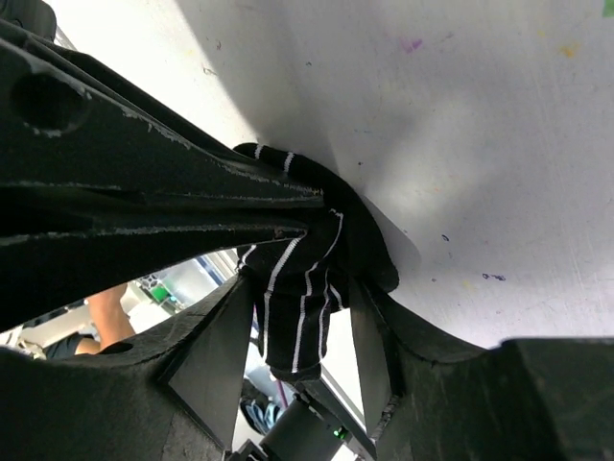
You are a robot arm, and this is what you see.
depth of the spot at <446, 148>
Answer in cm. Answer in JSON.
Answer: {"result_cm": 8.2}
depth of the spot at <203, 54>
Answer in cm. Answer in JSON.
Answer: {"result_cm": 12.1}
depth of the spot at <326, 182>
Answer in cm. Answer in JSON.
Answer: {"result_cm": 11.6}
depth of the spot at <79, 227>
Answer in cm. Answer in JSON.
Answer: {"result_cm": 6.4}
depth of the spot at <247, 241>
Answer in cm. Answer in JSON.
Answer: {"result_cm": 9.8}
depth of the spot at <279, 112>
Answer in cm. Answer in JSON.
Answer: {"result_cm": 11.4}
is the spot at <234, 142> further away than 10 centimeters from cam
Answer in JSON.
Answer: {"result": true}
